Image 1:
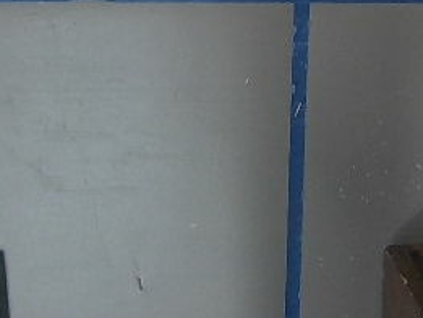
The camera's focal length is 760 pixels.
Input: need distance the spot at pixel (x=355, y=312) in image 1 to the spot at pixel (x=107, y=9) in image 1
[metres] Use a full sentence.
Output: The Euclidean distance from the spot at pixel (x=355, y=312) in image 1 to the spot at pixel (x=107, y=9) in image 1 measures 0.257 m.
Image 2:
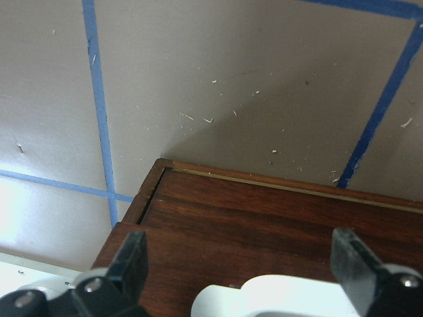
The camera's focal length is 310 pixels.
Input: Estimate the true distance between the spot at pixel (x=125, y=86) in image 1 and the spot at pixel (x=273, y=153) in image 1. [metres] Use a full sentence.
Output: In the real scene, the spot at pixel (x=125, y=86) in image 1 and the spot at pixel (x=273, y=153) in image 1 are separated by 0.103 m, point to point.
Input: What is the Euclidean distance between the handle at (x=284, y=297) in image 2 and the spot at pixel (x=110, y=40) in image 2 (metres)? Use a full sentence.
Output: The vector from the handle at (x=284, y=297) in image 2 to the spot at pixel (x=110, y=40) in image 2 has a length of 0.228 m.
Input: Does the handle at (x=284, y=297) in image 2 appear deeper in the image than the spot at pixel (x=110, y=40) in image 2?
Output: No
